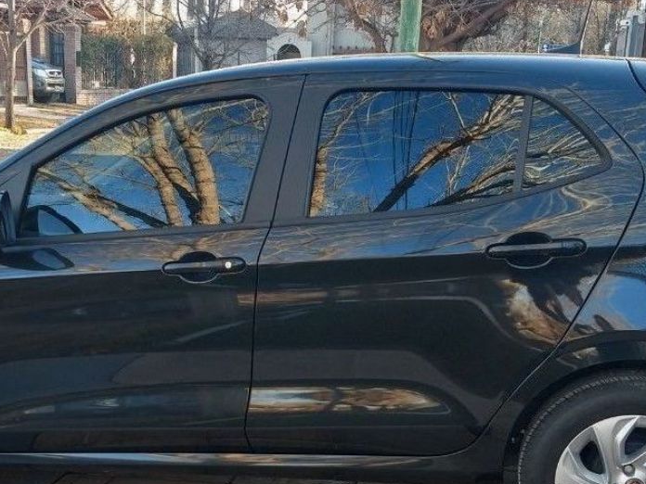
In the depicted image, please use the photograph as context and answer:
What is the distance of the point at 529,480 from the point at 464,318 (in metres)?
0.59

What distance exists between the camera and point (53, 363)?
3.53 meters

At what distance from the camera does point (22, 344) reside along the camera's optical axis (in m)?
3.54

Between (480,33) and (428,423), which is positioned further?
(480,33)

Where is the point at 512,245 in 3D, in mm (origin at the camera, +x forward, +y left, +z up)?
(3217, -627, -11)

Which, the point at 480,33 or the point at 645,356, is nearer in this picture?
the point at 645,356

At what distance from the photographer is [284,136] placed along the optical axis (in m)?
3.49

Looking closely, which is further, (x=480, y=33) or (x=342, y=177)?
(x=480, y=33)

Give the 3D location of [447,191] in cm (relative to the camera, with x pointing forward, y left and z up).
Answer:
(334, -43, 17)

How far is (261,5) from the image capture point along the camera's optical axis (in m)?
17.5

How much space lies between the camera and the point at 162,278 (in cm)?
341

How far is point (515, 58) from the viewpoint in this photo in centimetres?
352

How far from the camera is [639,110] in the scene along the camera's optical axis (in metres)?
3.30

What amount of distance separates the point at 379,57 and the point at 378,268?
2.74 ft

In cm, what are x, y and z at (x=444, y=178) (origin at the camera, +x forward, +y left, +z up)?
(336, -42, 22)

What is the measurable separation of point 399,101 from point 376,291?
2.29 feet

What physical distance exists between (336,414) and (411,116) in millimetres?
1089

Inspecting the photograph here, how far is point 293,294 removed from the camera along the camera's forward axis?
3.34 meters

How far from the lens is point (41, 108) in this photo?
95.7 feet

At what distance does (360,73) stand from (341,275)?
0.76 m

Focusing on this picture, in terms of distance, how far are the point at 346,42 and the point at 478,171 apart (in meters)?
42.9
